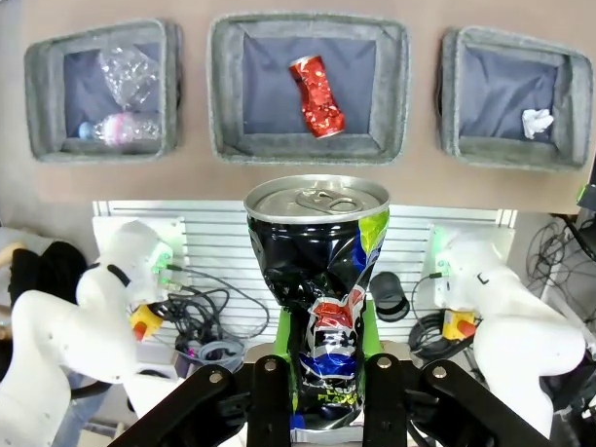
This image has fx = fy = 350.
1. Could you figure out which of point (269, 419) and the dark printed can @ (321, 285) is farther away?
The dark printed can @ (321, 285) is further.
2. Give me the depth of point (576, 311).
The camera is 180.6 cm from point (576, 311).
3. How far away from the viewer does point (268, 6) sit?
About 48.3 cm from the camera.
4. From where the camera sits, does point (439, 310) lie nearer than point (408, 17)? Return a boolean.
false
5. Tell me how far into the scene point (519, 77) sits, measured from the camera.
Roughly 50.4 cm from the viewpoint.
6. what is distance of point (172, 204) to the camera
77.8 cm or so.
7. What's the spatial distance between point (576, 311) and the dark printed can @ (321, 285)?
Around 258.4 cm, point to point.
